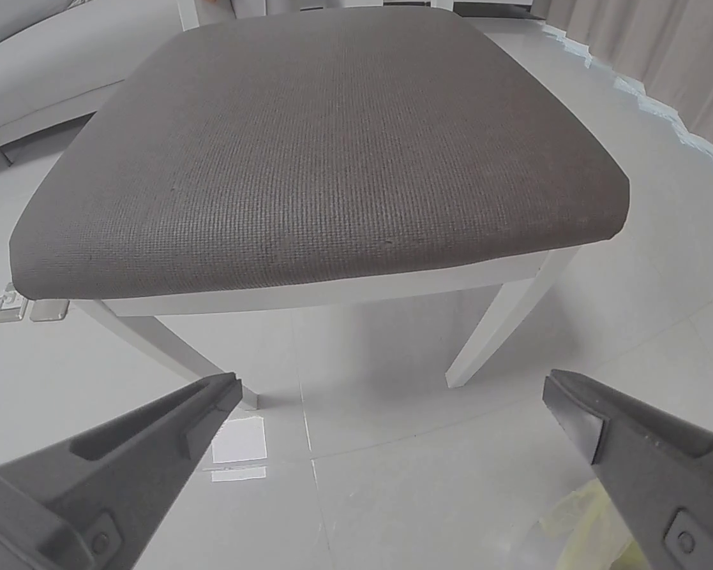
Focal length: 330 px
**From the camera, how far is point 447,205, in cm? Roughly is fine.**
Point 447,205 sits about 14 cm away.

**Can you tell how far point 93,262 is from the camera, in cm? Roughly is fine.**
Point 93,262 sits about 14 cm away.

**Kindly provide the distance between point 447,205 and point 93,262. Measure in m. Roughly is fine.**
Somewhere around 0.17 m.

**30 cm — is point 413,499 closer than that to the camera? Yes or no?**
No.

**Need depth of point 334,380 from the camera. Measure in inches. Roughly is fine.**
Approximately 21 in.

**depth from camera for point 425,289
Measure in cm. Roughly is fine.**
22 cm, roughly.

